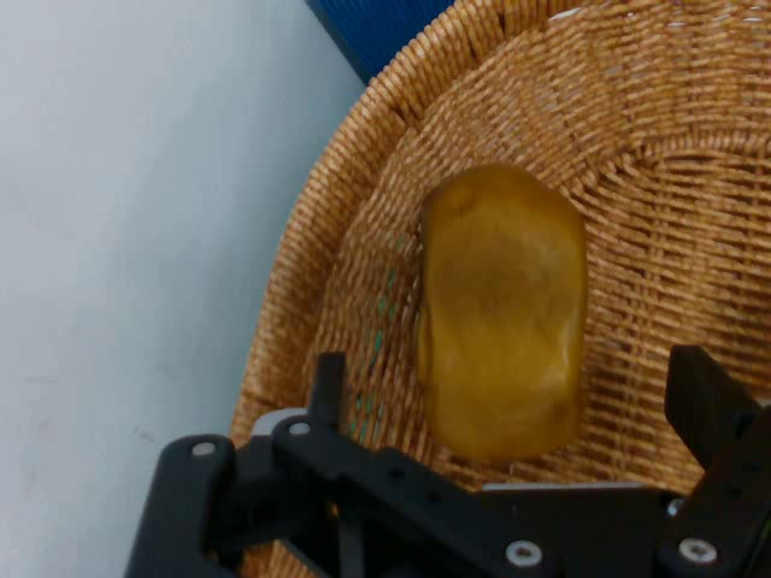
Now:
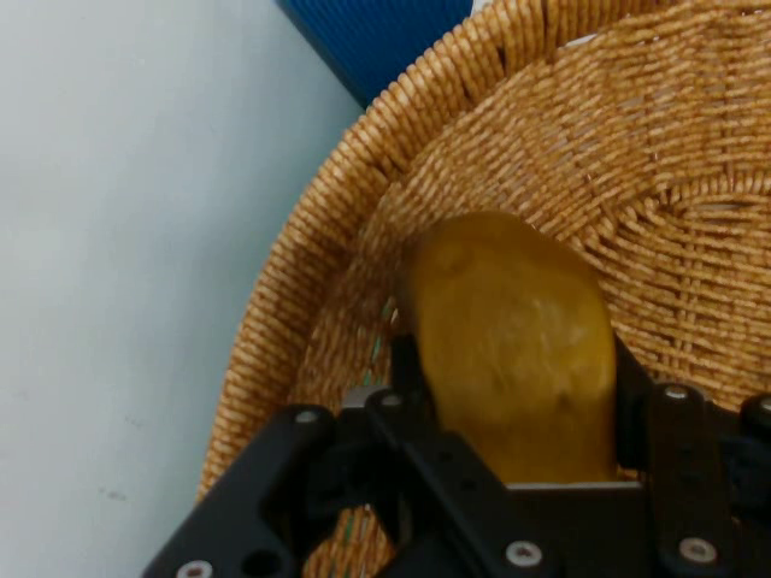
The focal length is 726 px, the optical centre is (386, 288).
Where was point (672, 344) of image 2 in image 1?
[643, 276]
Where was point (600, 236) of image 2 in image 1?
[584, 185]
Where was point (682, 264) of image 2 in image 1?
[653, 208]
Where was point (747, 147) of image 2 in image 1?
[709, 110]
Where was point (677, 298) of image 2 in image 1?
[648, 237]
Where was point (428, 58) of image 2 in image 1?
[441, 19]
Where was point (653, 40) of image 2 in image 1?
[628, 14]
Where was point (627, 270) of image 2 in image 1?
[606, 214]
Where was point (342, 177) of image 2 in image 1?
[369, 116]
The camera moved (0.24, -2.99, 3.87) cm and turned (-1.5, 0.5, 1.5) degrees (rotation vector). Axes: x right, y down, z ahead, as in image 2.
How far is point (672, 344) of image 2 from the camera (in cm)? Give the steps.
Same point in image 1: (643, 276)
Lens distortion: small
With the camera's turn undone = (643, 276) rotated by (1.5, -0.5, -1.5) degrees = (635, 250)
Parallax in y = 250 - 344 = -94 px
Pixels from centre = 250 - 288 = -38 px
Depth = (focal length * move down - pixels from centre * move ahead) / parallax = (726 * (-2.99) - (-38) * 3.87) / (-94) = (-2170.74 - (-147.06)) / (-94) = -2023.68 / (-94) = 21.5 cm
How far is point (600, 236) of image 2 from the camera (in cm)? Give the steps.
Same point in image 1: (584, 185)
Lens distortion: small
With the camera's turn undone = (584, 185) rotated by (1.5, -0.5, -1.5) degrees = (575, 161)
Parallax in y = 161 - 236 = -75 px
Pixels from centre = 161 - 288 = -127 px
Depth = (focal length * move down - pixels from centre * move ahead) / parallax = (726 * (-2.99) - (-127) * 3.87) / (-75) = (-2170.74 - (-491.49)) / (-75) = -1679.25 / (-75) = 22.4 cm
